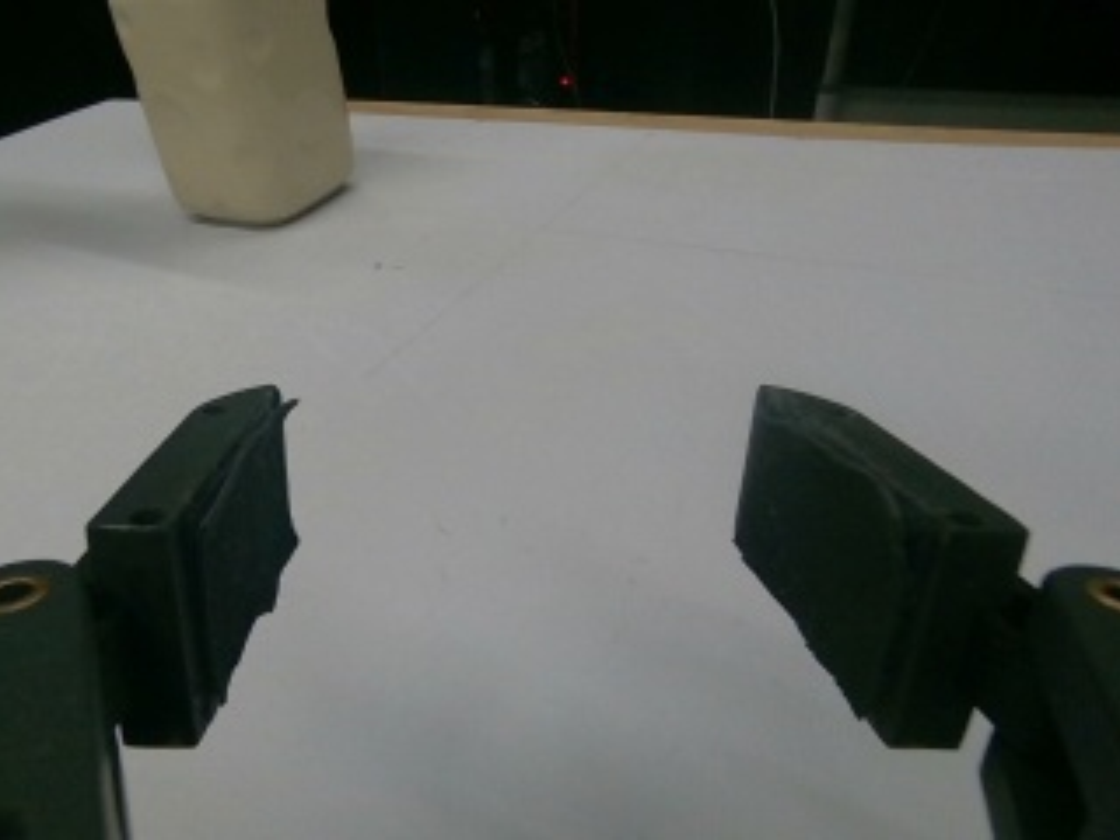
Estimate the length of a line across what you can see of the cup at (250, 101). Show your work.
True span: about 9.7 cm
Opposite edges: (147, 122), (342, 83)
Span in pixels = sqrt((342 - 147)^2 + (122 - 83)^2) = 199 px
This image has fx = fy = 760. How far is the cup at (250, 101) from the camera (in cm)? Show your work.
Distance = focal length * true span / span in pixels = 760 * 9.7 / 199 = 37.0 cm
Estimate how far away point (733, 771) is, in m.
0.140
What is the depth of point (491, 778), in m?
0.143
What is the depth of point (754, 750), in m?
0.142
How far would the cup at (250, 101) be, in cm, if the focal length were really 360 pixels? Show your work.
Distance = focal length * true span / span in pixels = 360 * 9.7 / 199 = 17.5 cm
